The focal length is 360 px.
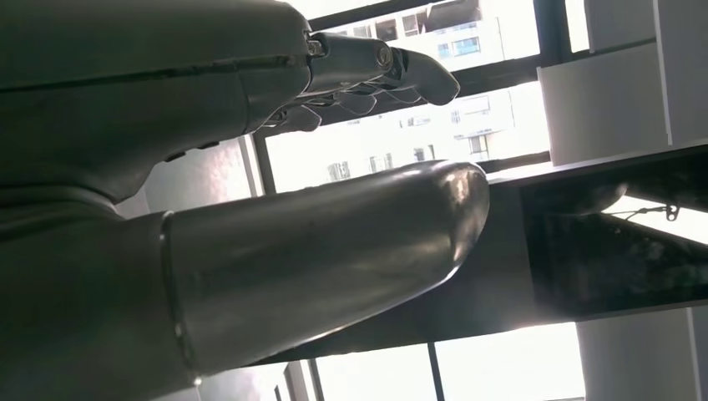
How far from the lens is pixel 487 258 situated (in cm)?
32.4

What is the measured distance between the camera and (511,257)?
32.2 centimetres

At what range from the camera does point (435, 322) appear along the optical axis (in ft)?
1.09

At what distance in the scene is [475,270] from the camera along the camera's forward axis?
1.070ft

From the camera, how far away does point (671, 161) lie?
30.2 cm

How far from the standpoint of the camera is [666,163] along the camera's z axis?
0.30 m

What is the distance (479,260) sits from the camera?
325 millimetres

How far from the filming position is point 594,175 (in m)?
0.31
